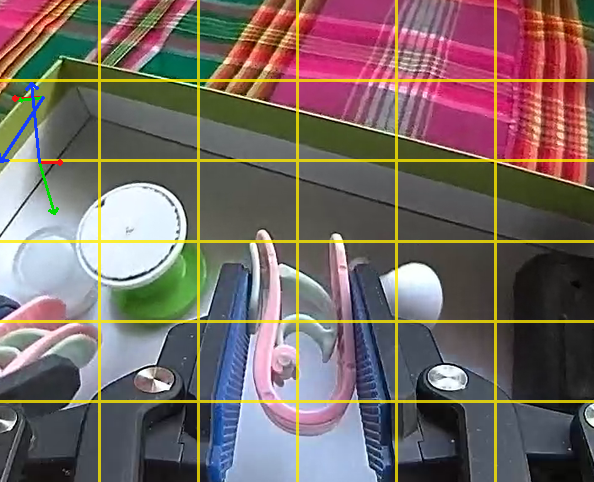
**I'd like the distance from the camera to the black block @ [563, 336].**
12.4 cm

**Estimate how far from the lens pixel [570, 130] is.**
18.3 cm

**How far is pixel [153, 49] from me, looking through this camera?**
22.7 cm

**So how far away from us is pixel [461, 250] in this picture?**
16.1 cm

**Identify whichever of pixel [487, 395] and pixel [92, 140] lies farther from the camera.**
pixel [92, 140]

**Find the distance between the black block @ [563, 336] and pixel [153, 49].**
20.8 cm

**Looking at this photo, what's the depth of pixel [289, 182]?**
18.1 cm

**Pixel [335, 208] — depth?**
17.4 cm

